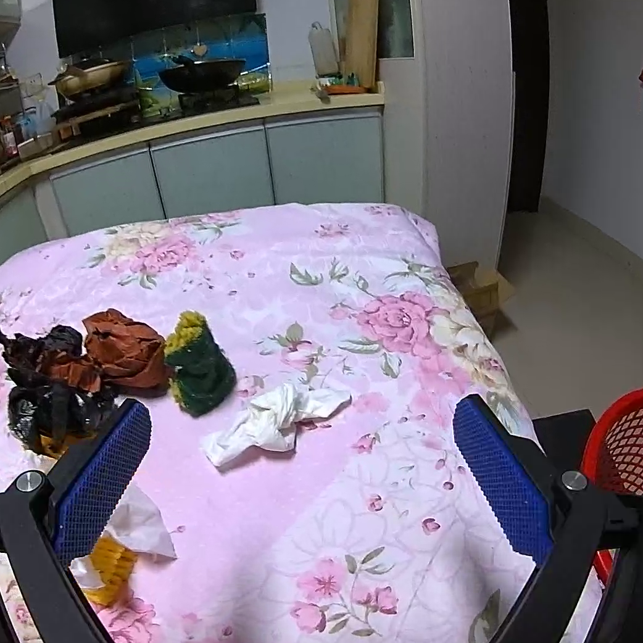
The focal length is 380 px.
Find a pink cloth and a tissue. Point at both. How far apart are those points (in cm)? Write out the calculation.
Pink cloth: pixel (358, 561), depth ≈ 15.4 cm
Tissue: pixel (269, 419), depth ≈ 21.7 cm
Offset across the image ≈ 7.5 cm
Depth offset = 21.7 - 15.4 = 6.3 cm
Total distance = √(offset across the image² + depth offset²) = √(7.5² + 6.3²) = 9.8 cm
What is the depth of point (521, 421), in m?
0.212
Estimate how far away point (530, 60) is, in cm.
157.1
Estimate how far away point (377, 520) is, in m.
0.172
